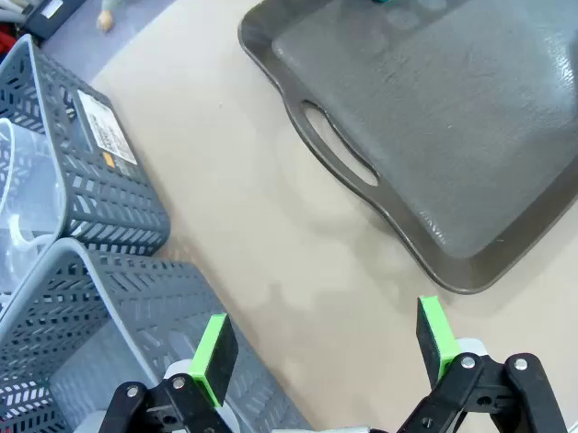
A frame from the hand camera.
**Question:** Along the viewing direction, how far away is the spot at pixel x=54, y=247 (cm)? Roughly is fine. Tell me briefly.
**Answer:** Depth: 15 cm.

**Question:** Find the depth of the white label located at x=108, y=132. Answer in cm. Roughly is fine. Tell me briefly.
**Answer:** Depth: 26 cm.

**Question:** Need the camera-distance difference: the spot at pixel x=172, y=99 minus the spot at pixel x=539, y=244. Answer in cm. Roughly is fine. Tell me briefly.
**Answer:** by 9 cm

**Question:** Checking: how far is the spot at pixel x=474, y=223 from my camera right now (cm)? Roughly is fine. Tell me briefly.
**Answer:** I'd estimate 22 cm.

